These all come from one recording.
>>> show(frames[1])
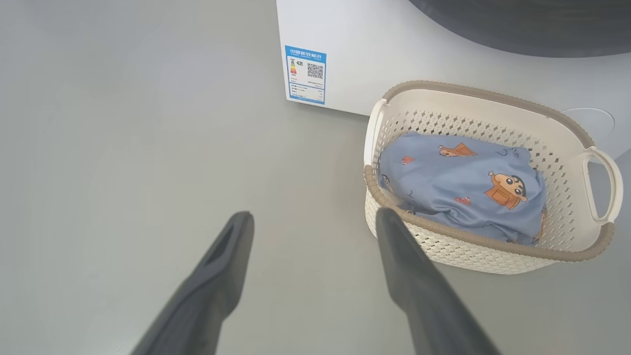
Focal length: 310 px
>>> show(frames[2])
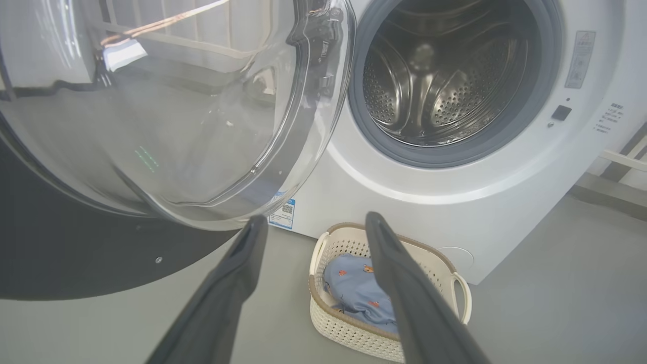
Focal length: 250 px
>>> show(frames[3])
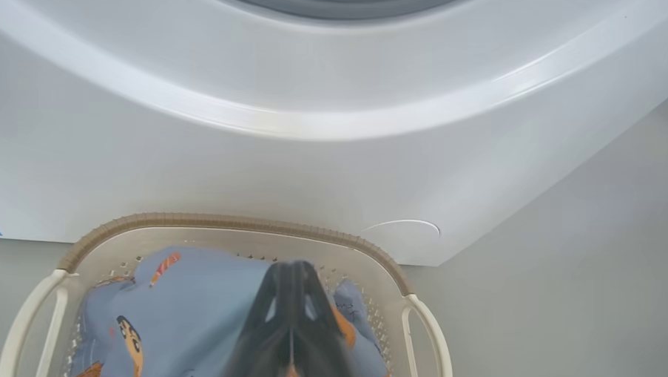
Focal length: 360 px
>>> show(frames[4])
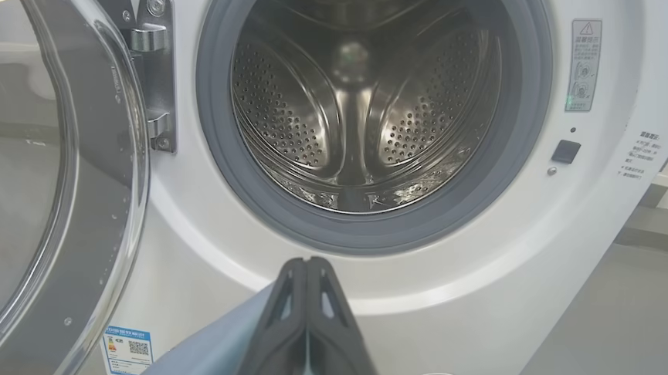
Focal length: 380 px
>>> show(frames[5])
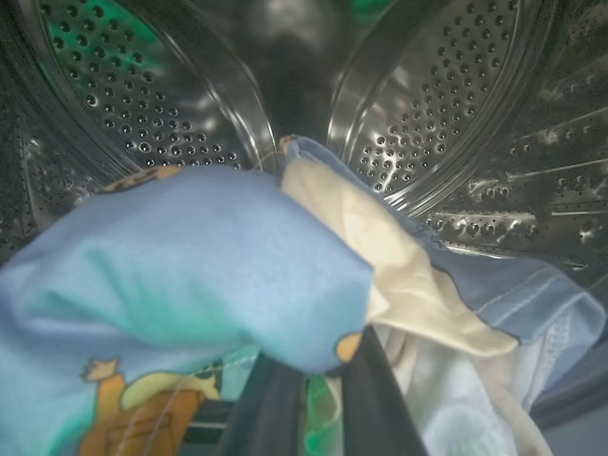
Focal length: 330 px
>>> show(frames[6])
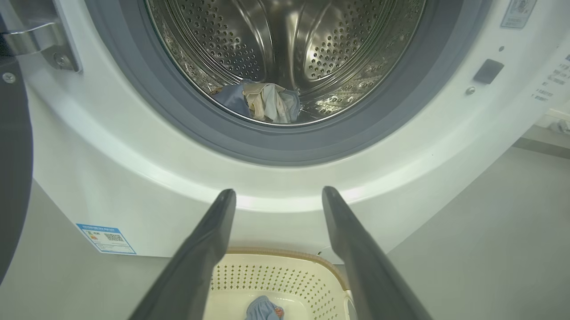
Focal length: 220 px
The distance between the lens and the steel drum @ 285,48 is 484 millimetres.
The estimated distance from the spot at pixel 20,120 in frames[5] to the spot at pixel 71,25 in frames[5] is 84 millimetres.
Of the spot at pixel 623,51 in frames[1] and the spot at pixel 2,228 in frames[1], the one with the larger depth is the spot at pixel 2,228 in frames[1].
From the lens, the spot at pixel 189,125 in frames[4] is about 357 millimetres away.
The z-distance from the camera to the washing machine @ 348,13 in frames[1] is 389 millimetres.
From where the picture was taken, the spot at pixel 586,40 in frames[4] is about 338 millimetres away.
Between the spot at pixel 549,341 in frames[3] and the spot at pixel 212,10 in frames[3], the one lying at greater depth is the spot at pixel 549,341 in frames[3].
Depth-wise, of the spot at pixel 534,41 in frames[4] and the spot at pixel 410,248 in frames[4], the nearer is the spot at pixel 534,41 in frames[4].
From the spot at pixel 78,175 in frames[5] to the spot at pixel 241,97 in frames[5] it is 156 millimetres.
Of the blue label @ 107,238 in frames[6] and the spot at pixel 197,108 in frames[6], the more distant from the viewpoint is the blue label @ 107,238 in frames[6].
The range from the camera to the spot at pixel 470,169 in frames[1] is 392 millimetres.
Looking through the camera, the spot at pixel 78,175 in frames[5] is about 293 millimetres away.
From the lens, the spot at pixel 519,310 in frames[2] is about 604 millimetres away.
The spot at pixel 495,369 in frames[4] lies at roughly 510 millimetres from the camera.
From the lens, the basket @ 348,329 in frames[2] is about 400 millimetres away.
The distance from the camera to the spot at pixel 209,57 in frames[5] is 276 millimetres.
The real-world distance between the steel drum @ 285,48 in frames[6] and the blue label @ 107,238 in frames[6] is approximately 497 millimetres.
